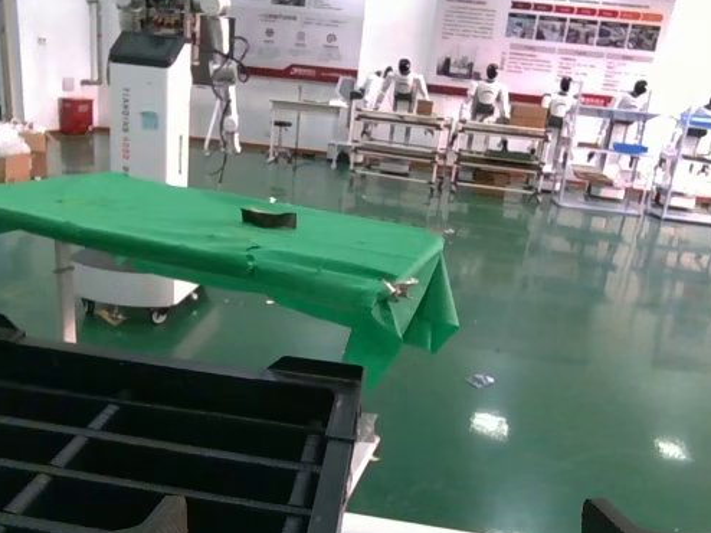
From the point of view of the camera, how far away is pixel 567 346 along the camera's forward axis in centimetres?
274.5

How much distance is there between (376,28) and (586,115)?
97.66 inches

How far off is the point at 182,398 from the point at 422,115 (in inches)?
237.04

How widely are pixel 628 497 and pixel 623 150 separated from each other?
16.164 feet

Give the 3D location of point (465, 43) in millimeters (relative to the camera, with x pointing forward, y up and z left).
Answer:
(6304, 2465, -1217)

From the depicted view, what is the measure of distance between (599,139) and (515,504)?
533.6cm

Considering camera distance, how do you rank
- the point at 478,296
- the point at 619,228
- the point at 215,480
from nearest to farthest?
1. the point at 215,480
2. the point at 478,296
3. the point at 619,228

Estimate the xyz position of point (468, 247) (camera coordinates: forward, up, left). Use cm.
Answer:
(423.2, 14.4, -83.9)

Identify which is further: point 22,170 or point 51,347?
point 22,170

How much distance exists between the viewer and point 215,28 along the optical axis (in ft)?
7.996

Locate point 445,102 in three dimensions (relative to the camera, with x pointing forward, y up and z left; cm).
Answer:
(645.1, 185.2, -101.6)

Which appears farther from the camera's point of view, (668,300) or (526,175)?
(526,175)

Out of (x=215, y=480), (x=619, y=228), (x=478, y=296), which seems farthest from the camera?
(x=619, y=228)

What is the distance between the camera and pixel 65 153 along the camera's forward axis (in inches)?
226.41

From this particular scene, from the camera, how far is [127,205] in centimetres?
102.2

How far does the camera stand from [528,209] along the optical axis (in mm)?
5755

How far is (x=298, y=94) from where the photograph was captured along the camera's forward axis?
6.561 m

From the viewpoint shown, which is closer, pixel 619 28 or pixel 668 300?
pixel 668 300

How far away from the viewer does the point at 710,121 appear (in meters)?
5.498

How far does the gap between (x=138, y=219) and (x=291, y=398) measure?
615 mm

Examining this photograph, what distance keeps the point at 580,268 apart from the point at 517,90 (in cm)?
304.7

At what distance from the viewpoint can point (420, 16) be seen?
6.285 meters

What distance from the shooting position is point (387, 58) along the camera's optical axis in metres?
6.409
